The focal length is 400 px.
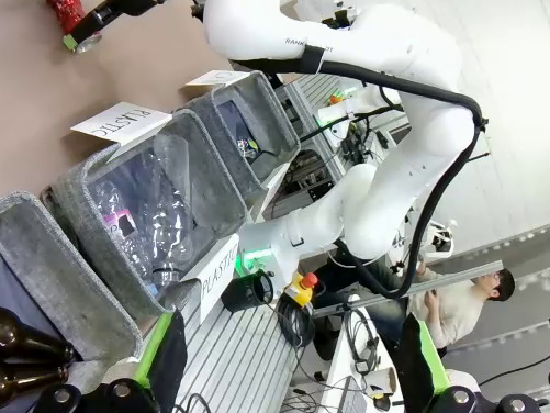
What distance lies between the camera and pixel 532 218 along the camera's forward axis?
3.12 metres

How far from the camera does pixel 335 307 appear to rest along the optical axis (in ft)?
4.24

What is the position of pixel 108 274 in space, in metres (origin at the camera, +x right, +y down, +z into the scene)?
(-0.207, 0.082, 0.460)

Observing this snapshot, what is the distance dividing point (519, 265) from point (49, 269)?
3.63 metres

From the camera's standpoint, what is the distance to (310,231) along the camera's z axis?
3.104ft

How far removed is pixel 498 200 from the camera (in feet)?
10.37

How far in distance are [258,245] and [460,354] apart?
250.4 centimetres

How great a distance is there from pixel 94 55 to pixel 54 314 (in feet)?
1.49

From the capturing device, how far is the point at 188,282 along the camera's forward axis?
548 millimetres

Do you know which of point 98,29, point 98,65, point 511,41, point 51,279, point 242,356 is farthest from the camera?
point 511,41

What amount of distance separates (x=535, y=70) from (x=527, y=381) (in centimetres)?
233.5

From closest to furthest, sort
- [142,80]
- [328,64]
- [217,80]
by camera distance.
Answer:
[328,64]
[142,80]
[217,80]

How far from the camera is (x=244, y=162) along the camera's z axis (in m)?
0.74

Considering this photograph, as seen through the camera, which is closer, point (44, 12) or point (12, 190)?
point (12, 190)

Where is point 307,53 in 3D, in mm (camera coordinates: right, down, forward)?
(39, -179, 442)

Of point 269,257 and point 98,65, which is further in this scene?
point 269,257

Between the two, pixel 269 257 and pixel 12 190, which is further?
pixel 269 257

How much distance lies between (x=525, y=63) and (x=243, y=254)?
290.0cm

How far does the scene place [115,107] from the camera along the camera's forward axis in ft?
1.91

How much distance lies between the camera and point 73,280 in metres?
0.40

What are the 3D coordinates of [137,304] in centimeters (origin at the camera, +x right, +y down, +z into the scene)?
(-17.1, 12.2, 46.8)

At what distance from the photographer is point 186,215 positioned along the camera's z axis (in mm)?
688

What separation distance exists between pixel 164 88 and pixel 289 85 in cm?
124.3
